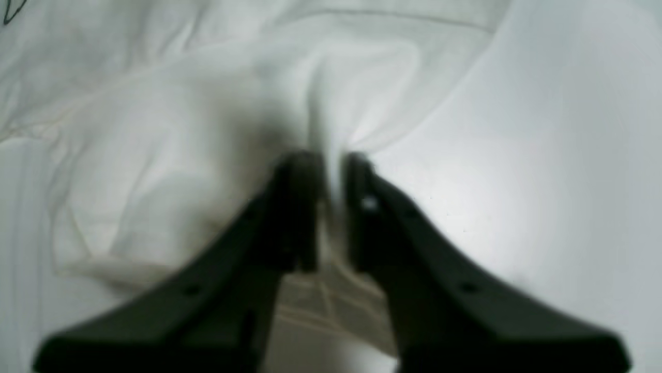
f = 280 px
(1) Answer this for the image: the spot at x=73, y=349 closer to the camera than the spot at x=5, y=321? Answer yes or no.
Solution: yes
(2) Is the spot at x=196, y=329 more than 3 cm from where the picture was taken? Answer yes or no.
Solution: yes
